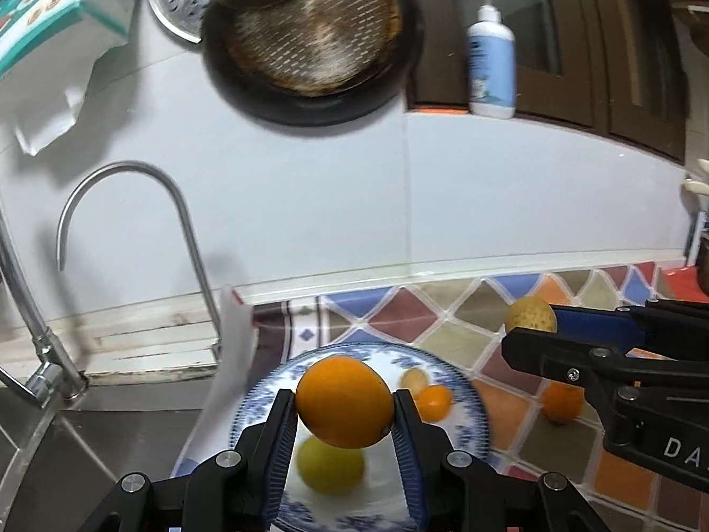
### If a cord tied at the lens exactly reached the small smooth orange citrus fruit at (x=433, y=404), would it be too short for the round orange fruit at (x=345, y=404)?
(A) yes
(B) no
(B)

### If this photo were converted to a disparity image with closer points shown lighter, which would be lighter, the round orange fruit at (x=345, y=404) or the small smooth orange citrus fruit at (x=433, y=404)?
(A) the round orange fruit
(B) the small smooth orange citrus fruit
(A)

